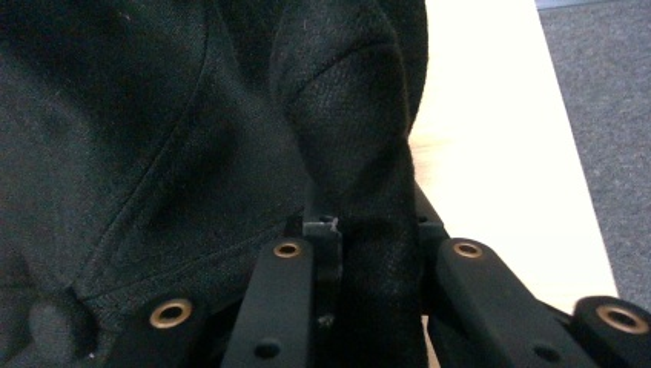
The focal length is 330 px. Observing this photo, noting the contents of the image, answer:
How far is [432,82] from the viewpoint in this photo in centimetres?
27.2

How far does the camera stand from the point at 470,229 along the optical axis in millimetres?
225

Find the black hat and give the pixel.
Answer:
[231,138]

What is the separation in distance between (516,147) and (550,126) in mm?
28

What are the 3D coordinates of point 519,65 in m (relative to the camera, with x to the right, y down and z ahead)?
(0.151, -0.092, 0.257)

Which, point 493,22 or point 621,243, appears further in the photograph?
point 621,243

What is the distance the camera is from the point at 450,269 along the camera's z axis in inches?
2.71

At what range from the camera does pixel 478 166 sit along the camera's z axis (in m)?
0.238

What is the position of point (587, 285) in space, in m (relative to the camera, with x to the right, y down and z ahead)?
(0.154, 0.060, 0.195)

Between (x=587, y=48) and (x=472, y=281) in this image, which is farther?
(x=587, y=48)

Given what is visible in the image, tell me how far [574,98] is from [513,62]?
2.891ft

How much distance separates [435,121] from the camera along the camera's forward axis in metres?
0.258

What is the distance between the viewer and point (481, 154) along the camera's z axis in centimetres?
24.0

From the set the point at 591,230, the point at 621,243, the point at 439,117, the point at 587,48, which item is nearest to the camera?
the point at 591,230

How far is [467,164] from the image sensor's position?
9.46 inches

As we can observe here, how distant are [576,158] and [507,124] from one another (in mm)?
49

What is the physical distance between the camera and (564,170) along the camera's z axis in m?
0.222

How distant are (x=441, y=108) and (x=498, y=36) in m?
0.080
